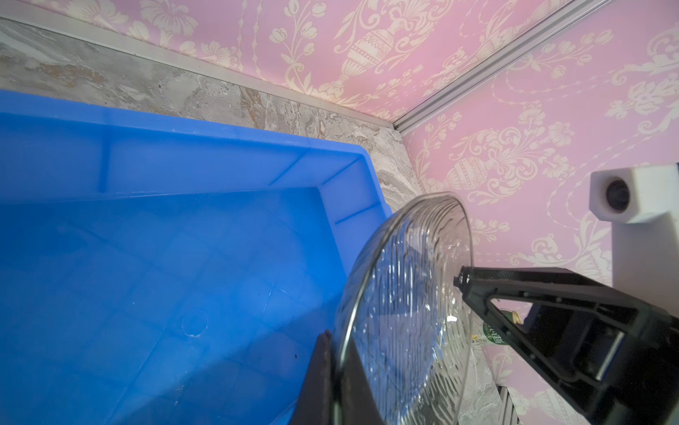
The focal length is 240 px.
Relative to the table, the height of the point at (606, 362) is 22.7cm.
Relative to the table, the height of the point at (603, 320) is 23.4cm.
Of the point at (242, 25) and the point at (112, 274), the point at (112, 274) is lower.
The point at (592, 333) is 22.7cm above the table.
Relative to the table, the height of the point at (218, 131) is 9.4cm.
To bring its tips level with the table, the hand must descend 16.1cm.
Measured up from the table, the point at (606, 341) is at 23.1cm.
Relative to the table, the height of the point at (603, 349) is 22.8cm.
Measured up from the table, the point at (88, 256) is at 0.0cm.
